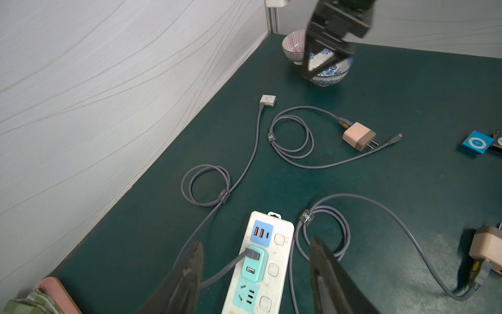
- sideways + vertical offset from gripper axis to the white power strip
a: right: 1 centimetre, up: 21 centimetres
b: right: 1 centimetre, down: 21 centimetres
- b
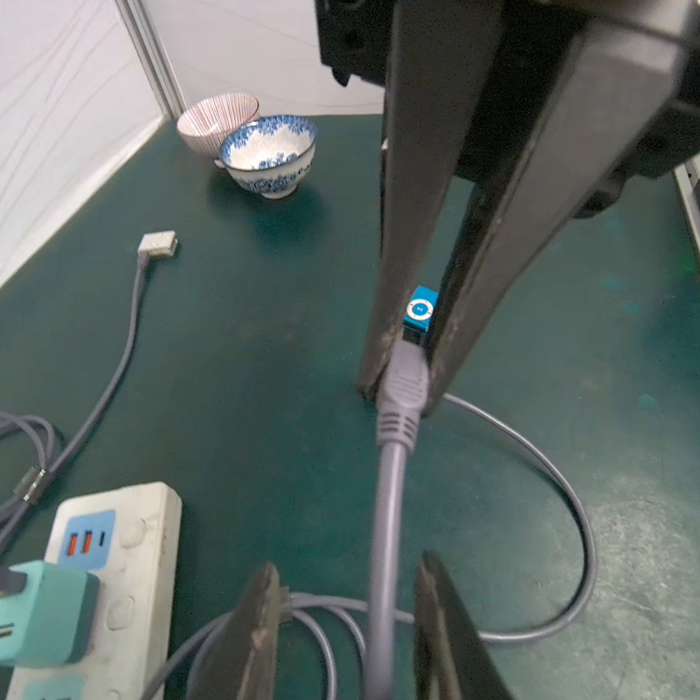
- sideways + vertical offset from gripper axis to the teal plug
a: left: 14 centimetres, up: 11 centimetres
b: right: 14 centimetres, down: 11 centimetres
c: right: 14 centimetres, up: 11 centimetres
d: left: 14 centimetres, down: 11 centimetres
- d
